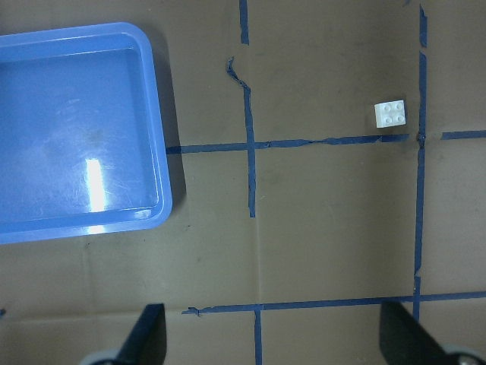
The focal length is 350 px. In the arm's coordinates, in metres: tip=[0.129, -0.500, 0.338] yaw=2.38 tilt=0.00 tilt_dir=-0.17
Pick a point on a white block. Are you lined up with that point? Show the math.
White block: at (390, 112)
Going straight down, the gripper lands at: (254, 201)
Error right in the picture ≈ 0.181 m
Error up in the picture ≈ 0.119 m
Picture right, in the arm's axes = (cos(yaw), sin(yaw)) = (cos(2.38), sin(2.38)) = (-0.724, 0.690)
Picture up, in the arm's axes = (-sin(yaw), cos(yaw)) = (-0.690, -0.724)
Move = error right × picture right + error up × picture up = 0.181 × (-0.724, 0.690) + 0.119 × (-0.690, -0.724) = (-0.213, 0.039) m
Target = tip + move = (0.129, -0.500) + (-0.213, 0.039) = (-0.084, -0.461) m
Distance to move = √((-0.213)² + 0.039²) = 0.217 m
Lined up (within 0.02 m)? 0.217 ≥ 0.02, so no
